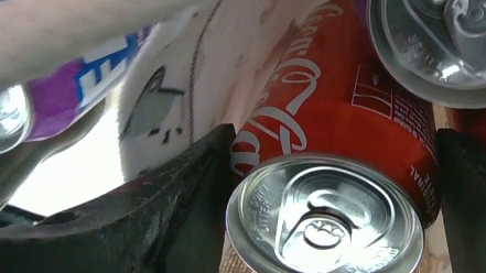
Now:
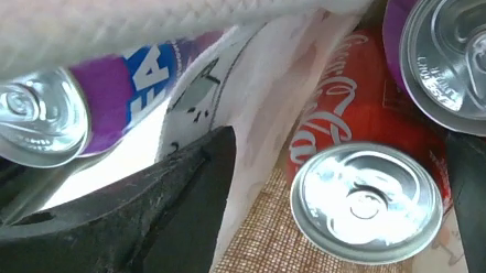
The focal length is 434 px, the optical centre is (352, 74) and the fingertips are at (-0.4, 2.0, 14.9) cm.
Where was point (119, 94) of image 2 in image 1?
[64, 73]
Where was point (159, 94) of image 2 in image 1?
[116, 68]
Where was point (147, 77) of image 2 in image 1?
[98, 48]
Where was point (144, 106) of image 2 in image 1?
[99, 80]
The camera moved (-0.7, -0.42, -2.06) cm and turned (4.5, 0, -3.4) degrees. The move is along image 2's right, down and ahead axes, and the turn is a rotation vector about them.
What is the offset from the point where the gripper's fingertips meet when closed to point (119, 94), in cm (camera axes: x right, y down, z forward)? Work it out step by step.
In image 1: (64, 73)
Lens distortion: small
With the camera's turn undone = (64, 73) rotated by (-4.5, 0, 3.4) degrees = (63, 90)
Parallax in x = 63 - 119 = -56 px
Pixels from centre = 63 - 352 = -289 px
Depth = (focal length * move right - pixels from centre * move ahead) / parallax = (434 * (-0.7) - (-289) * (-2.06)) / (-56) = (-303.8 - 595.34) / (-56) = -899.14 / (-56) = 16.1 cm
Right of the camera = (x - centre x) * depth / focal length = (119 - 352) * 16.1 / 434 = -8.6 cm
Down from the camera = (y - centre y) * depth / focal length = (94 - 74) * 16.1 / 434 = 0.7 cm
Offset = (right, down, depth) - fingertips = (-8.6, 0.7, 16.1) - (-0.4, 2.0, 14.9) = (-8.2, -1.3, 1.2) cm
Between the fingers? no
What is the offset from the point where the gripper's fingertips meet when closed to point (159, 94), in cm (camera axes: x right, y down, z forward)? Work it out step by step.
In image 1: (116, 68)
Lens distortion: small
With the camera's turn undone = (116, 68) rotated by (-4.5, 0, 3.4) degrees = (116, 88)
Parallax in x = 116 - 159 = -43 px
Pixels from centre = 116 - 352 = -236 px
Depth = (focal length * move right - pixels from centre * move ahead) / parallax = (434 * (-0.7) - (-236) * (-2.06)) / (-43) = (-303.8 - 486.16) / (-43) = -789.96 / (-43) = 18.4 cm
Right of the camera = (x - centre x) * depth / focal length = (159 - 352) * 18.4 / 434 = -8.2 cm
Down from the camera = (y - centre y) * depth / focal length = (94 - 74) * 18.4 / 434 = 0.8 cm
Offset = (right, down, depth) - fingertips = (-8.2, 0.8, 18.4) - (-0.4, 2.0, 14.9) = (-7.8, -1.2, 3.5) cm
Between the fingers? no
